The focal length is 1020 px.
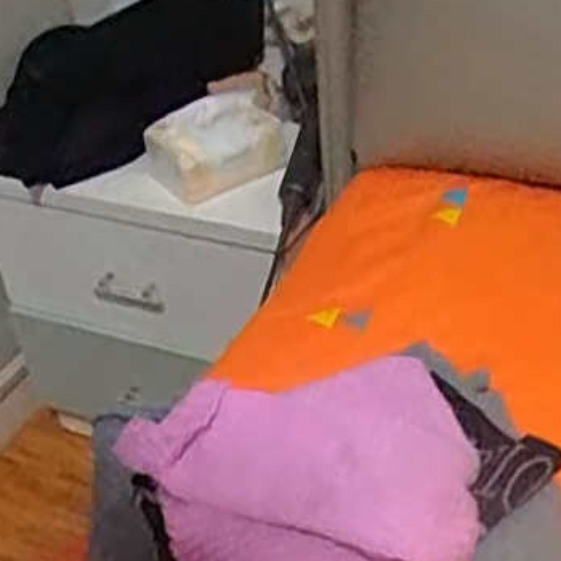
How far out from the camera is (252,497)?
575 mm

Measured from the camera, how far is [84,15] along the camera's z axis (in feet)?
4.53

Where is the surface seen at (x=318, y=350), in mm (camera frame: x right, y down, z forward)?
(41, 75, 1098)

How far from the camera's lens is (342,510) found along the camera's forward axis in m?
0.55

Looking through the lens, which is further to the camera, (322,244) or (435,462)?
(322,244)

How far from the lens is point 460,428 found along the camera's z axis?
0.63 metres

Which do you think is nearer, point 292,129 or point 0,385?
point 292,129

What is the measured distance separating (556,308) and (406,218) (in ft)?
0.55

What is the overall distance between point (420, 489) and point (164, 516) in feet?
0.48

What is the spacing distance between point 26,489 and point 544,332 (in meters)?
0.78

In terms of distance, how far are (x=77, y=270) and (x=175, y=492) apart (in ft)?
2.24

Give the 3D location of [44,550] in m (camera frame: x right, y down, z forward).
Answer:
(-0.300, 0.343, 1.313)

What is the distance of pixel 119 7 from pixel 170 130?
30.3 centimetres

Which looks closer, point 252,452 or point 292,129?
point 252,452

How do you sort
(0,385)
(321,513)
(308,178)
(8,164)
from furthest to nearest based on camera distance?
1. (0,385)
2. (8,164)
3. (308,178)
4. (321,513)

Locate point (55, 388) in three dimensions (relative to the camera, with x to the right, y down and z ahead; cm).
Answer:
(-30.5, 14.7, 140.4)

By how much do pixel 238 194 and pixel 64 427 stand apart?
1.730 feet

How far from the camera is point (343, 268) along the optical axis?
104.9 centimetres

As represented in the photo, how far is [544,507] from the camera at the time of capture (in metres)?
0.61

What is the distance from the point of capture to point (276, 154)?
112.1 centimetres

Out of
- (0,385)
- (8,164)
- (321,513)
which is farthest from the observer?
(0,385)

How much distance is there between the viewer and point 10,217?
1.25 metres

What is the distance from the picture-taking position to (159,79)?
126.8cm
